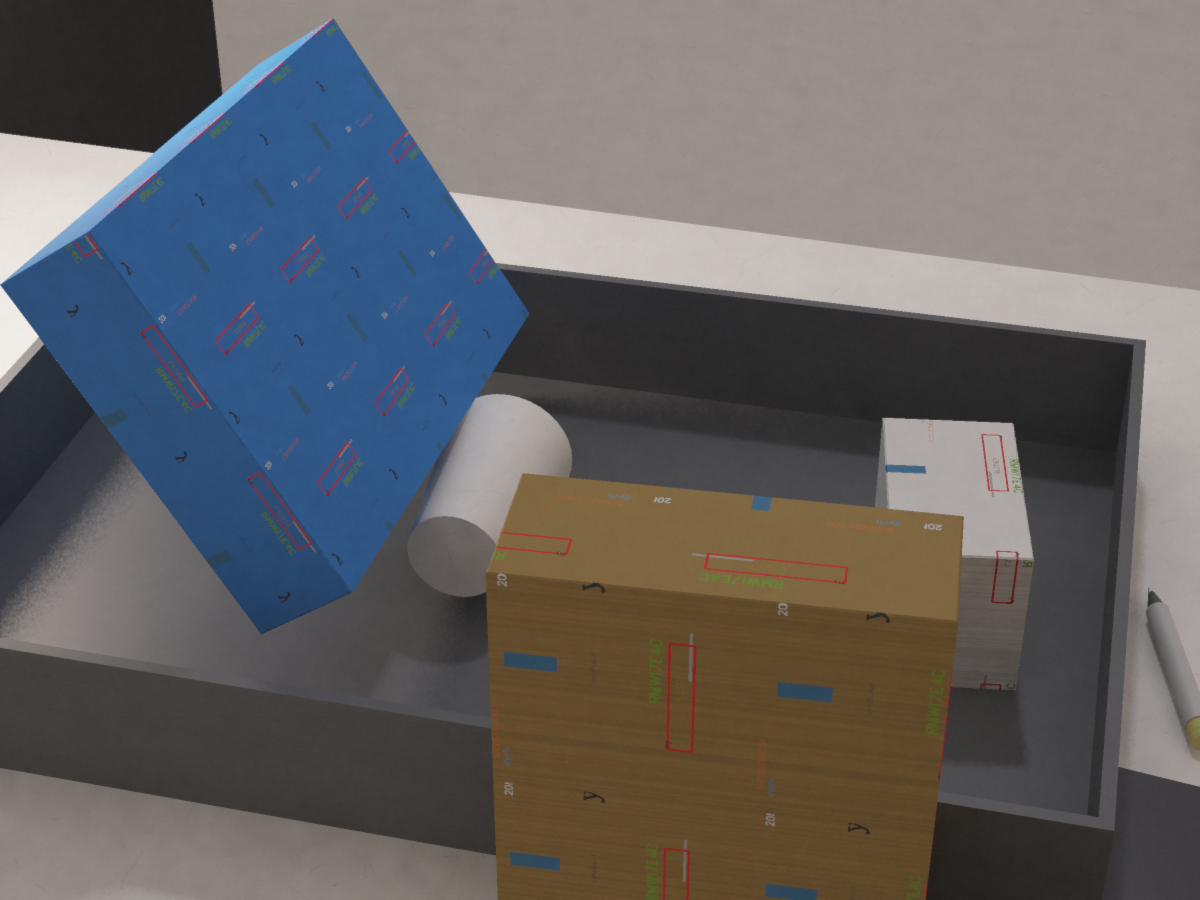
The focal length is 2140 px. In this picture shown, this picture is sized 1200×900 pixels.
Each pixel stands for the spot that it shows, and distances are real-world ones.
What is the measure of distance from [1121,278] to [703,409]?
2.068 metres

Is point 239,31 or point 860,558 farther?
point 239,31

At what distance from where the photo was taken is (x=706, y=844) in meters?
0.808

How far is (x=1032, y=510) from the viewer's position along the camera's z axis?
117.6cm

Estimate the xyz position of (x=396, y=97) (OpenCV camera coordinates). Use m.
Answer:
(-0.355, -0.615, 3.729)

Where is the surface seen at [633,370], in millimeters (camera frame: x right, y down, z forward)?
(20, -47, 1273)

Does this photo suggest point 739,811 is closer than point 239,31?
Yes

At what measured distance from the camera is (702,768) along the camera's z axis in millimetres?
787

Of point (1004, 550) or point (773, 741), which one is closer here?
point (773, 741)

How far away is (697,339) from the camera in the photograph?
1250 millimetres

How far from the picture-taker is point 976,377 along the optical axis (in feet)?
4.000

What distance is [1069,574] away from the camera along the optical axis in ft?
3.699

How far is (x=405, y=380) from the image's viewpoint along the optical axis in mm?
1091

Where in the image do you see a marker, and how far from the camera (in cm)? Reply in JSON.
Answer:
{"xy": [1175, 665], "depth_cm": 105.2}

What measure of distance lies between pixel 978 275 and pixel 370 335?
49.2 centimetres

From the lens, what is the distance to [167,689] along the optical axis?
95.1 cm

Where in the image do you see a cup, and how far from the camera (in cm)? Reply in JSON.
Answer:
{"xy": [481, 489], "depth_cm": 108.2}

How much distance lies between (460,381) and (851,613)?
0.443 meters

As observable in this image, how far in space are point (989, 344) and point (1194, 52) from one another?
2.899 meters
